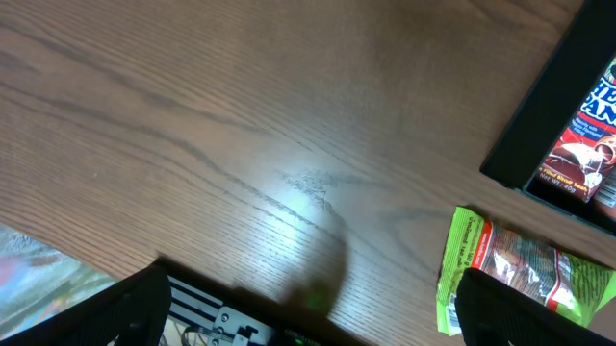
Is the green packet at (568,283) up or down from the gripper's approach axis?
Down.

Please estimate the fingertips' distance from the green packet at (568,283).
320 millimeters.

